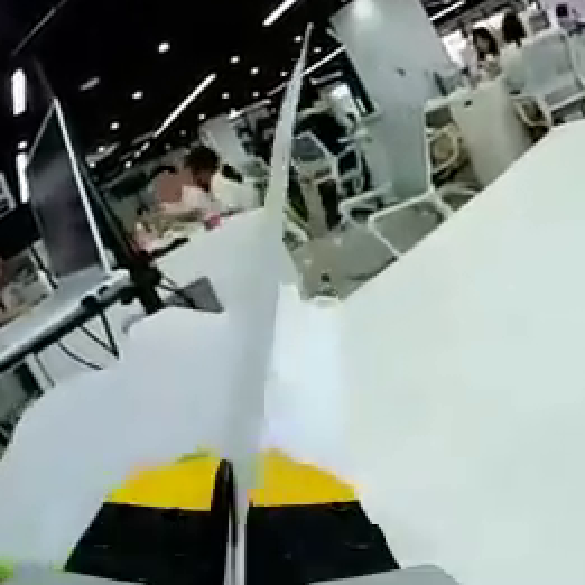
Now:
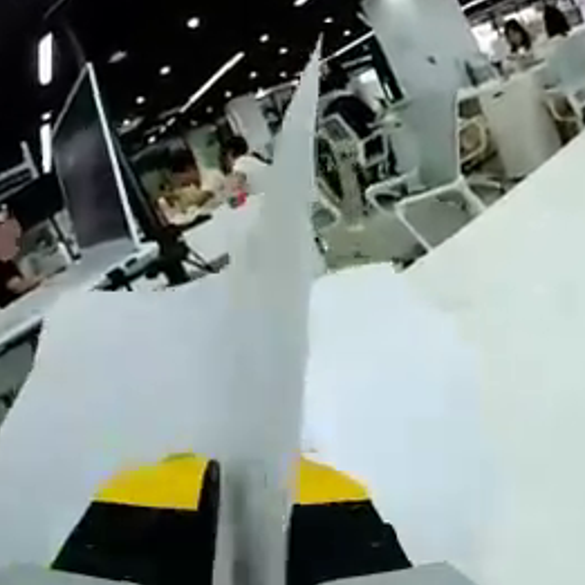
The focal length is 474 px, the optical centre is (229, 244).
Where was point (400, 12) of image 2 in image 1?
[368, 26]
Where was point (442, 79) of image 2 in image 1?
[412, 91]
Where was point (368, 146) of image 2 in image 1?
[342, 162]
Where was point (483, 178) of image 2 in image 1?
[455, 187]
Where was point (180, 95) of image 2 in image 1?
[153, 119]
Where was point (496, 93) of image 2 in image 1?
[466, 101]
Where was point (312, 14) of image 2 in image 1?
[282, 33]
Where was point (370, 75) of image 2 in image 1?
[342, 90]
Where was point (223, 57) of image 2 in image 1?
[195, 79]
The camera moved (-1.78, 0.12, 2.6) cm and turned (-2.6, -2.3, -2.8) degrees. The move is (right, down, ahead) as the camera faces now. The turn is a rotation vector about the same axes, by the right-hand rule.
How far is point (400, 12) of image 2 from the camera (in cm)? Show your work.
In image 1: (368, 26)
Lens distortion: too large to triangulate
Estimated depth ≈ 485.6 cm
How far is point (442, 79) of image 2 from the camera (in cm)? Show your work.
In image 1: (412, 91)
Lens distortion: too large to triangulate
Estimated depth ≈ 493.2 cm
